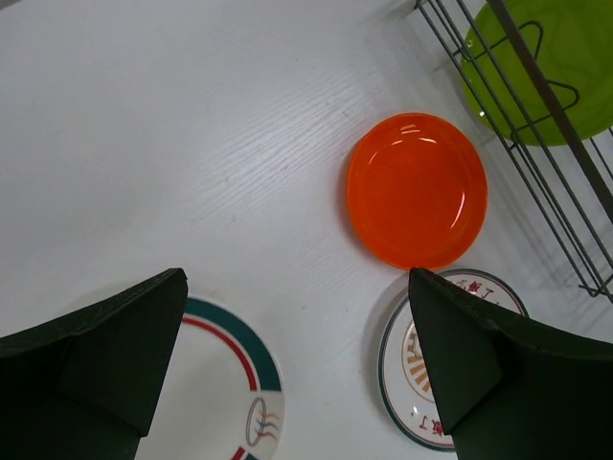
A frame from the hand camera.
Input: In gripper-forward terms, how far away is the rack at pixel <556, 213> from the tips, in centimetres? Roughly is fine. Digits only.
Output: 20
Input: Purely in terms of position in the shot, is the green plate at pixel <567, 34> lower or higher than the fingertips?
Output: higher
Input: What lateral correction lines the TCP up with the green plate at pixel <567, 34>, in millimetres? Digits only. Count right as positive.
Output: 215
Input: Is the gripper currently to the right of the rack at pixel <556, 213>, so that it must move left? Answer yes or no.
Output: no
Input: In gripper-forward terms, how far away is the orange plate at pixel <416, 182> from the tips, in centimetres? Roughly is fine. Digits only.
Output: 19
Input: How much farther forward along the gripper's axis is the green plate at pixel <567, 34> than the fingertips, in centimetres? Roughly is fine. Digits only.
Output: 23
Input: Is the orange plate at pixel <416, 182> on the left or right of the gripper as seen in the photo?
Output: right
